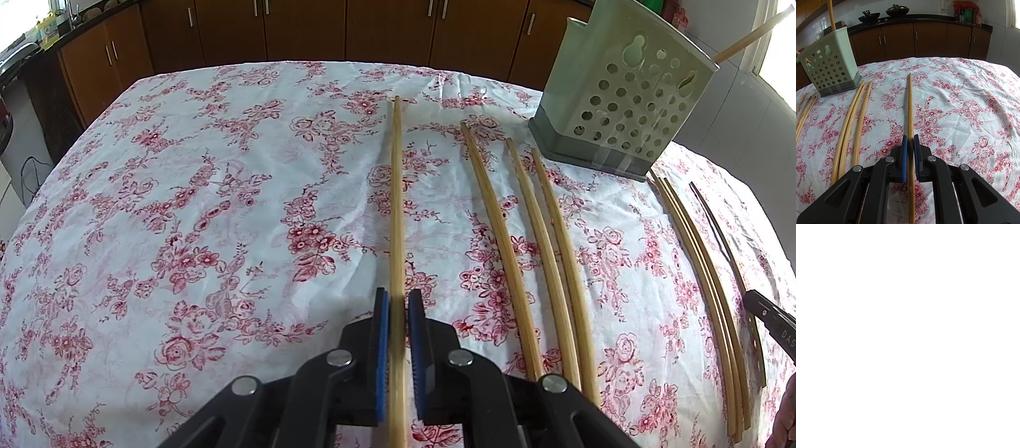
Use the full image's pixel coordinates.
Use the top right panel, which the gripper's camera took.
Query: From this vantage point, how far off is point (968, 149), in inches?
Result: 4.4 in
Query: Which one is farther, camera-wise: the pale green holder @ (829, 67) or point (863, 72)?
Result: point (863, 72)
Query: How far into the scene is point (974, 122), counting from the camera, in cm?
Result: 13.6 cm
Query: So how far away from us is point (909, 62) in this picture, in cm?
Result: 28.3 cm
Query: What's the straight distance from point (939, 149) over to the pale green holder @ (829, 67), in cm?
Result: 25.0 cm
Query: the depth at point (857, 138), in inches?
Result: 5.2 in
